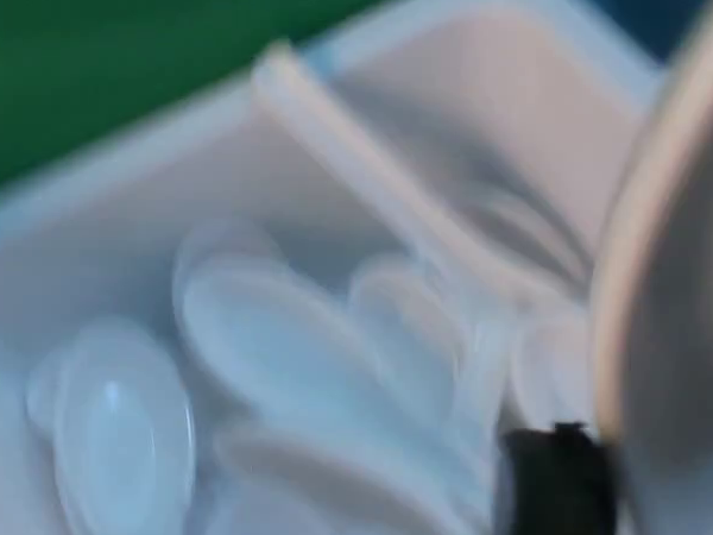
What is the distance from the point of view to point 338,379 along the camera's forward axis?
0.31m

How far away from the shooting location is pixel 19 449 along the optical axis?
11.81 inches

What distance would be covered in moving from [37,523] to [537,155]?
6.94 inches

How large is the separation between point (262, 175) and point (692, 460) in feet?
0.61

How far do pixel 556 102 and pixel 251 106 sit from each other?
85mm

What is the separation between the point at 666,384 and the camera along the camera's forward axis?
0.14 m

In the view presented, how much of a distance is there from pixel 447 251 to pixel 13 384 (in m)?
0.13

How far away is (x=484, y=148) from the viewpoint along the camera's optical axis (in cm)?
33.2

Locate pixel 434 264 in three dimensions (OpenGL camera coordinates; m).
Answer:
(0.023, 0.001, -0.313)

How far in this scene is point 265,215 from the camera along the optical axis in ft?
1.07

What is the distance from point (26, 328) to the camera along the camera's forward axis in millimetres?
308

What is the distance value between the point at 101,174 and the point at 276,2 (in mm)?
67

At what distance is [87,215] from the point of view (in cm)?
29.2

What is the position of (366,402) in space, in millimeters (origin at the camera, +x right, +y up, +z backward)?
(3, -38, -307)

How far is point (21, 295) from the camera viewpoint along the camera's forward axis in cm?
29.9

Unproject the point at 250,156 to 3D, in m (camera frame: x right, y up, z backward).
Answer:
(-0.031, 0.032, -0.307)

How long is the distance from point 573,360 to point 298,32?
0.396ft

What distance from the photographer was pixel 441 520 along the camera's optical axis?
0.944 ft
